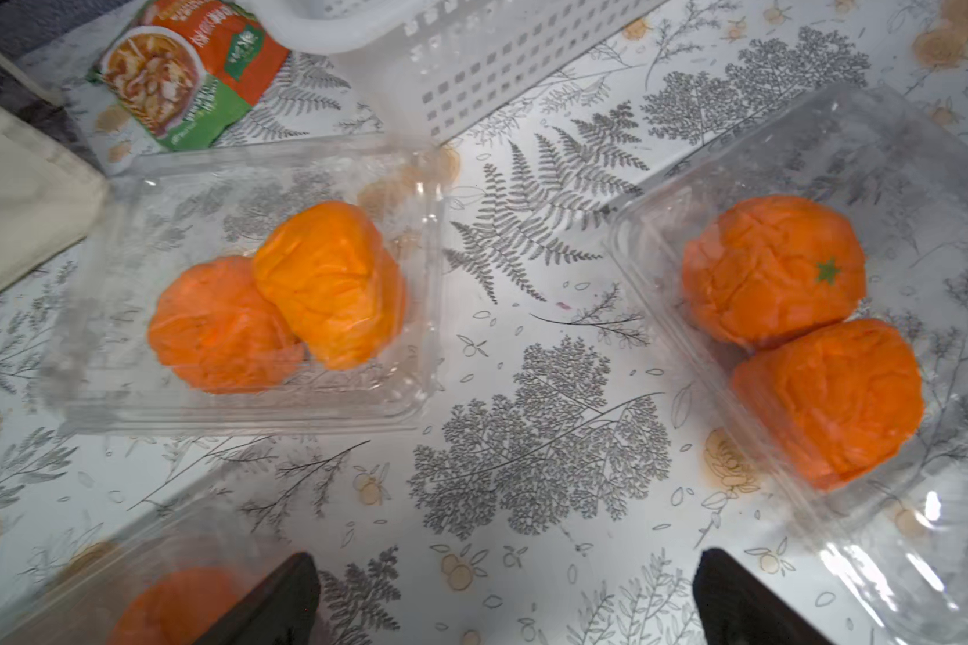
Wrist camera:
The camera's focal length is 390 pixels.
Measured sideways from the fingers, the position of the white basket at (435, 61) is 3.3 centimeters to the left.
Along the gripper's own axes, the container at (200, 206) is offset from the fingertips by 21.1 centimeters to the left, 4.6 centimeters up and 22.3 centimeters forward.
Measured from the camera, the white basket is 19.5 centimeters away.
